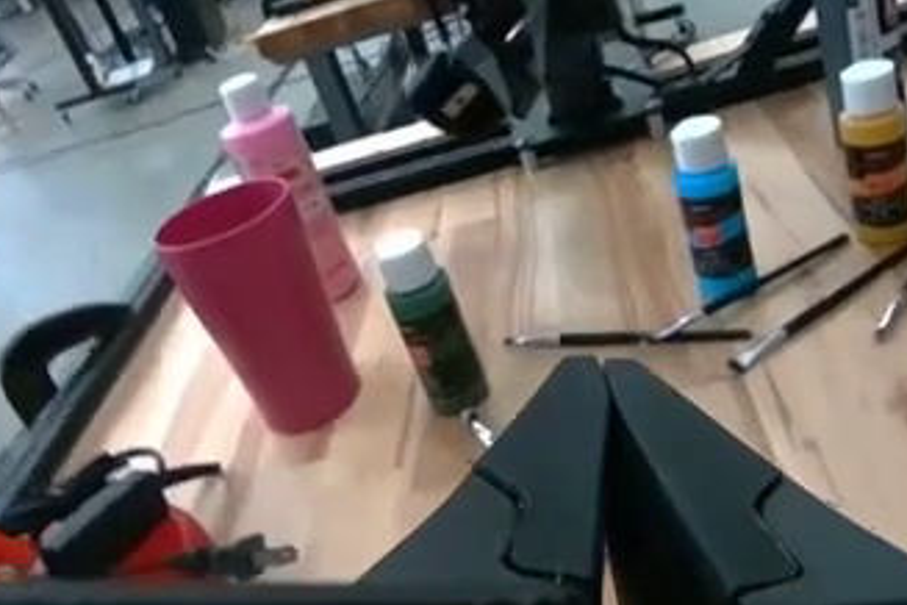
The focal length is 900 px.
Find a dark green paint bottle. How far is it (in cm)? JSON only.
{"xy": [420, 292], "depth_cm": 45.6}
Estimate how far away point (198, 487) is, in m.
0.495
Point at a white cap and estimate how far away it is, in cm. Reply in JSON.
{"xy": [697, 137], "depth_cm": 46.4}
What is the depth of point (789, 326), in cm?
46.0
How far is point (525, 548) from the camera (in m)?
0.063
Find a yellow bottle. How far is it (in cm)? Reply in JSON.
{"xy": [877, 117], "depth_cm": 47.6}
